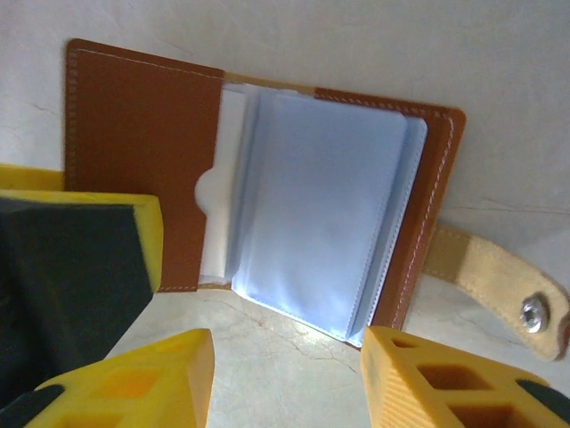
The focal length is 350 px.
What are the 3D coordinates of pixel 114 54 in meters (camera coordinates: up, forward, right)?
(0.061, 0.131, -0.063)

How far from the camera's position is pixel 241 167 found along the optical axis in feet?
0.544

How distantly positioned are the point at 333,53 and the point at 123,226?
0.344ft

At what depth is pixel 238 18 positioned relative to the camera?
0.158 metres

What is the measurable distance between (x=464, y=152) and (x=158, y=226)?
11.9 cm

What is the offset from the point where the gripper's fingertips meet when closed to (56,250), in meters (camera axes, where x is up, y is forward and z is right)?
(0.025, 0.003, -0.064)

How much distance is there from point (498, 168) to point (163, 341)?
0.406ft

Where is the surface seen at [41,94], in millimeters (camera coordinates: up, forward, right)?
(79, 229, -158)

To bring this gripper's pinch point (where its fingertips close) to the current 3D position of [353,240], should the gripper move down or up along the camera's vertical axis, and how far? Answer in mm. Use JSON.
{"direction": "up", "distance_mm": 24}

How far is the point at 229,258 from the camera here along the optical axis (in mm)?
176

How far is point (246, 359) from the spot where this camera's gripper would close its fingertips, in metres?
0.112

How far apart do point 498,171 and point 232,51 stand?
12.4 cm

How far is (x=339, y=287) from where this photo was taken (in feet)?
0.515

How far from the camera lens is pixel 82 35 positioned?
0.664ft

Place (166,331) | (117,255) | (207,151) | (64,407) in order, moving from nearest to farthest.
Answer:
(64,407) → (117,255) → (207,151) → (166,331)

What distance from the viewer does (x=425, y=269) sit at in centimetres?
14.3

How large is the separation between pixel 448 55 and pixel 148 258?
0.130 metres

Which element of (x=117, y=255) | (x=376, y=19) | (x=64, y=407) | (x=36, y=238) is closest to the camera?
(x=64, y=407)

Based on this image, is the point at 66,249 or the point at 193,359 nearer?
the point at 193,359

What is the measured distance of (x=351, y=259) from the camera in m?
0.153

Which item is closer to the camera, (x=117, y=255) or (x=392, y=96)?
(x=117, y=255)

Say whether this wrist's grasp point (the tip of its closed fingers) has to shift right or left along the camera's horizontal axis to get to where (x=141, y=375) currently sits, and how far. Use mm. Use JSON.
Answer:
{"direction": "left", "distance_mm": 30}

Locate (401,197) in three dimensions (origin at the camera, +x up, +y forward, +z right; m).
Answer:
(0.007, 0.139, 0.048)

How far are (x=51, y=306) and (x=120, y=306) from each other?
23mm

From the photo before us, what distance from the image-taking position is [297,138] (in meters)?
0.155

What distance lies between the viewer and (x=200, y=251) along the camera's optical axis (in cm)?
17.1

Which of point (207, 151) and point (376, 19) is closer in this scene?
point (376, 19)
